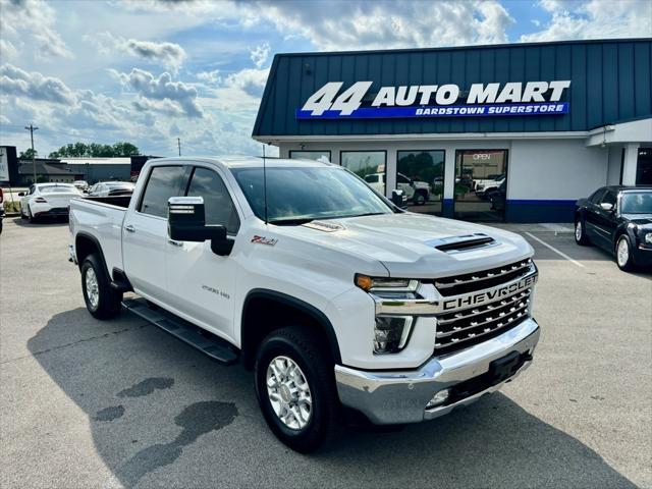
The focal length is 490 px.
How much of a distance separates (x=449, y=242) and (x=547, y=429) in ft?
5.42

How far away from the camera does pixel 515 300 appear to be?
338cm

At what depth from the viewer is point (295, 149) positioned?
1783 cm

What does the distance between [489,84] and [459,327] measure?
14819 millimetres

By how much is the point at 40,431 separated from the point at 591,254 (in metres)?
11.1

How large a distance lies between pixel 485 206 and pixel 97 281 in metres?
14.2

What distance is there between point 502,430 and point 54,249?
39.0ft

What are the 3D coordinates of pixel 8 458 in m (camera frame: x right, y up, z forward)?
(-2.05, -1.39, 3.18)

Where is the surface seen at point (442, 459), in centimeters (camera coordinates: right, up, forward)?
(75, -139, 317)

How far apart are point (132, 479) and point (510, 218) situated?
16020 mm

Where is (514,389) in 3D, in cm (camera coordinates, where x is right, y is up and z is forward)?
(161, -124, 418)

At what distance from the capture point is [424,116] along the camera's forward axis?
16031 millimetres

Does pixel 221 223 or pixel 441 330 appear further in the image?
pixel 221 223

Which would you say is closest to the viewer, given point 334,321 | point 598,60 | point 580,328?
point 334,321

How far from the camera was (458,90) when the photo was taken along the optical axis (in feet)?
52.1

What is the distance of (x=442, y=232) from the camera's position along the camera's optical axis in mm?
3365

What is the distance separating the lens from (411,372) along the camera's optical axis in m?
2.70

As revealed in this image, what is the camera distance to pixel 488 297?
3.04 metres

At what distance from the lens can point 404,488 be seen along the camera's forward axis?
2.89 metres

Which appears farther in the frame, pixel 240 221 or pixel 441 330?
pixel 240 221

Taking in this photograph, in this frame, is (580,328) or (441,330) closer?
(441,330)

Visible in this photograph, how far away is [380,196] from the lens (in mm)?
4812

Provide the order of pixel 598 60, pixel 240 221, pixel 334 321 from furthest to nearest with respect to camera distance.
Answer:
pixel 598 60
pixel 240 221
pixel 334 321
